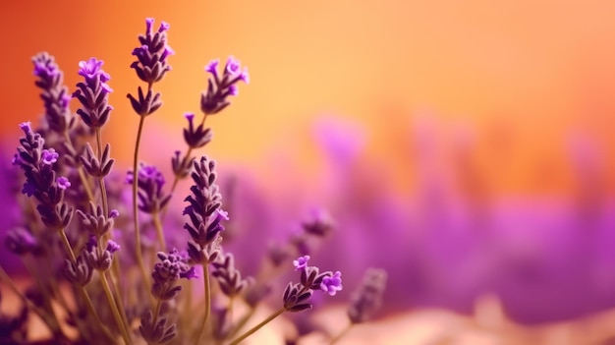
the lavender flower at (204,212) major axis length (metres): 0.049
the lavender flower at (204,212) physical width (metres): 0.020
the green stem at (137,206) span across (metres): 0.002
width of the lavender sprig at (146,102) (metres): 0.016
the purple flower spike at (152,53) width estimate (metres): 0.019
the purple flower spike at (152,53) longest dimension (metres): 0.030
